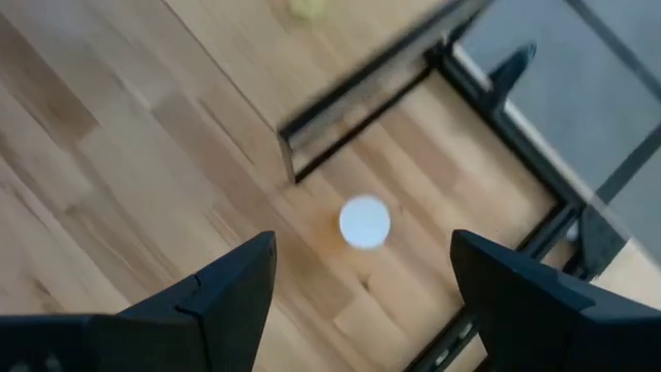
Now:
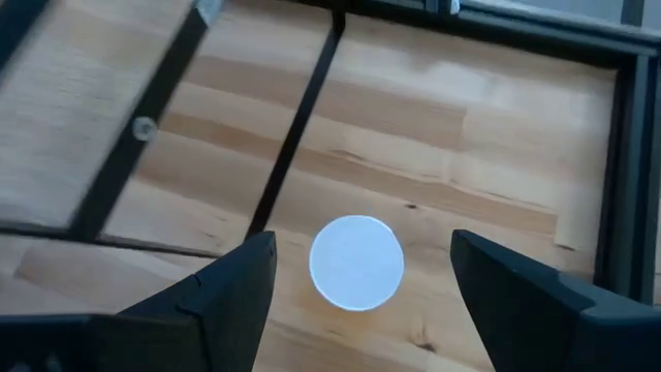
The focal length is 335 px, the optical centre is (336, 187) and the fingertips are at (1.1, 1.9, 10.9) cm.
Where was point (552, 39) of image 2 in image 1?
[535, 164]
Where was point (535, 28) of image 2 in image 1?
[530, 152]
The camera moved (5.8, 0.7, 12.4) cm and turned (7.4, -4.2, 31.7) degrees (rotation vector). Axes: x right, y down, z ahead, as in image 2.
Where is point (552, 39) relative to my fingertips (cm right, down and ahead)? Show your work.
Match in image 1: (535, 164)
Lens distortion: small
With the camera's turn undone = (535, 164) rotated by (-7.4, 4.2, -31.7) degrees = (532, 95)
Shift in y = 95 − 39 = 56 px
Pixels from centre = 95 − 187 = -92 px
Depth = (focal length × move down − pixels from centre × move ahead) / shift = (335 × 0.7 − (-92) × 12.4) / 56 = (234.5 − (-1140.8)) / 56 = 1375.3 / 56 = 24.6 cm
Right of the camera ≈ 16.1 cm
Down from the camera ≈ -11.0 cm
Offset = (right, down, depth) − fingertips = (16.1, -11.0, 24.6) − (1.1, 1.9, 10.9) = (15.0, -12.9, 13.7) cm
If I closed now, would that point be between the fingertips? no
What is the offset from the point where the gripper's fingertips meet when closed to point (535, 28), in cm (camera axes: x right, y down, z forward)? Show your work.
Match in image 1: (530, 152)
Lens distortion: small
With the camera's turn undone = (530, 152) rotated by (-7.4, 4.2, -31.7) degrees = (520, 88)
Shift in y = 88 − 28 = 60 px
Pixels from centre = 88 − 187 = -99 px
Depth = (focal length × move down − pixels from centre × move ahead) / shift = (335 × 0.7 − (-99) × 12.4) / 60 = (234.5 − (-1227.6)) / 60 = 1462.1 / 60 = 24.4 cm
Right of the camera ≈ 14.7 cm
Down from the camera ≈ -11.7 cm
Offset = (right, down, depth) − fingertips = (14.7, -11.7, 24.4) − (1.1, 1.9, 10.9) = (13.6, -13.6, 13.5) cm
If I closed now, would that point be between the fingertips? no
